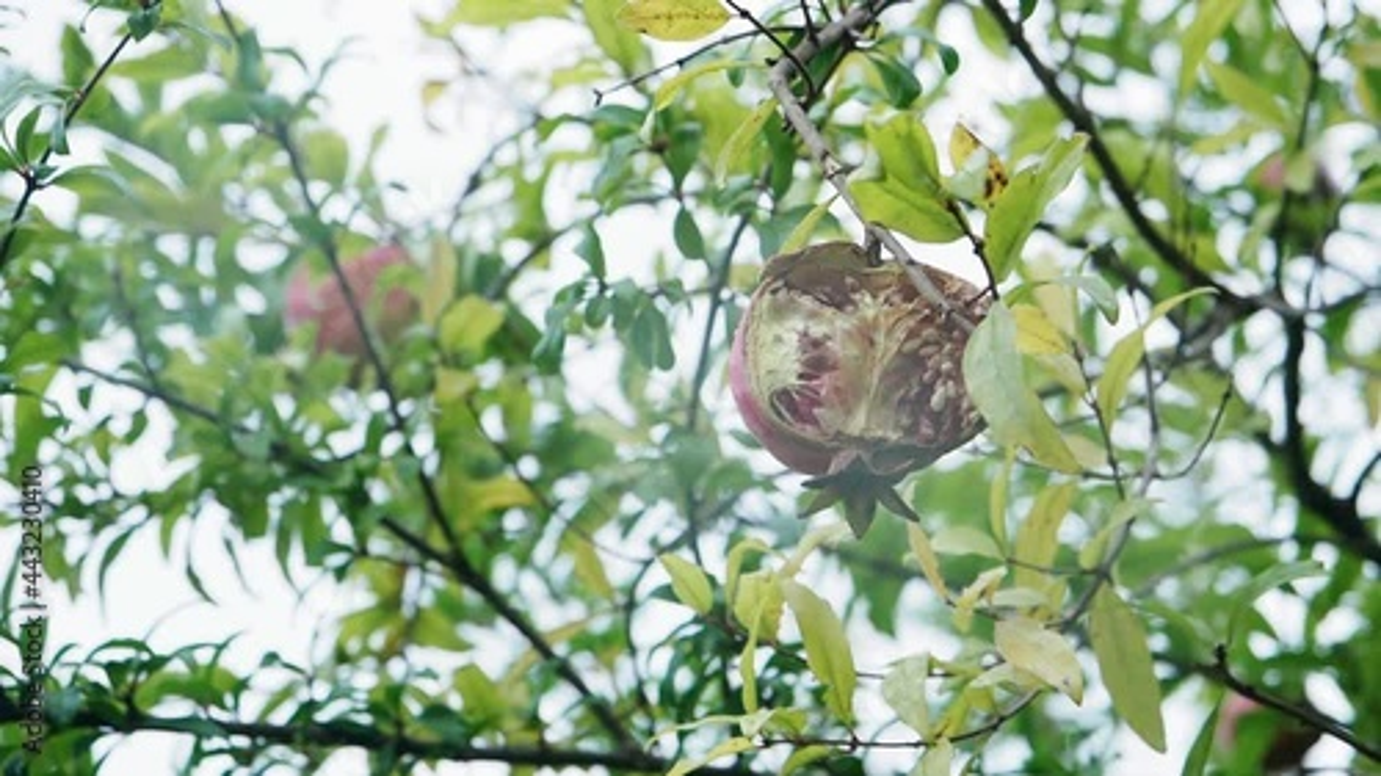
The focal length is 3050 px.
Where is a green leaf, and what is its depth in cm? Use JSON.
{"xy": [1012, 393], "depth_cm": 94.1}
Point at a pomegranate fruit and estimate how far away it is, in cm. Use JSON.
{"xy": [854, 371], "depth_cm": 100.4}
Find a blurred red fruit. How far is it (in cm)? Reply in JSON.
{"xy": [338, 310], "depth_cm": 157.5}
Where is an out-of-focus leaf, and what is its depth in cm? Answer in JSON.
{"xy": [824, 647], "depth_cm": 109.8}
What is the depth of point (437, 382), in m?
1.43
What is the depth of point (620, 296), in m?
1.22
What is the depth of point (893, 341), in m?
1.00
